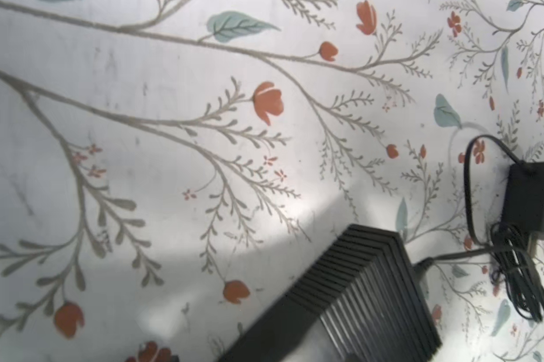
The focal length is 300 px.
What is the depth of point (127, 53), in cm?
9.8
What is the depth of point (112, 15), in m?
0.095
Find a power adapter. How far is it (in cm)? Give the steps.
Position in the image: (537, 183)
Opposite edges: (529, 234), (540, 162)
Apparent size = sqrt((540 - 529)^2 + (234 - 162)^2) = 73 px
True size: about 5.1 cm
Distance = focal length * true size / apparent size = 300 * 5.1 / 73 = 21.0 cm
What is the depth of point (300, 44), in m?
0.131
